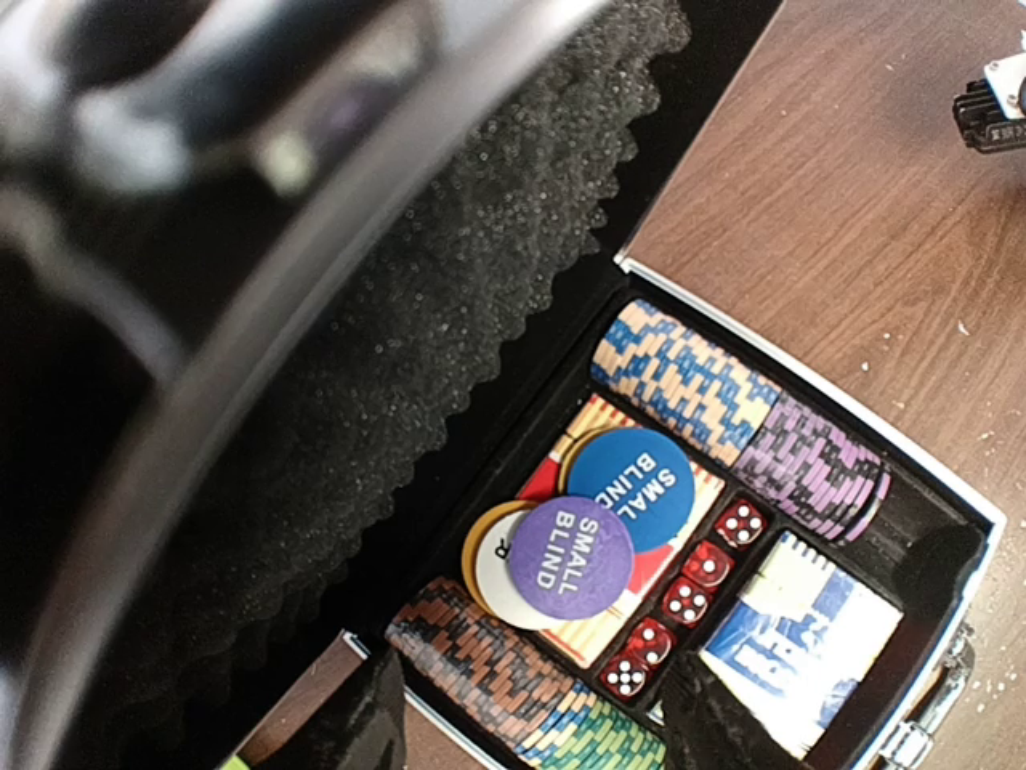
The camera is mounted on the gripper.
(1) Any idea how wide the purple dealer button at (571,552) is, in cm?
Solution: 4.6
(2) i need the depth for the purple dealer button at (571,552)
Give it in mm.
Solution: 194
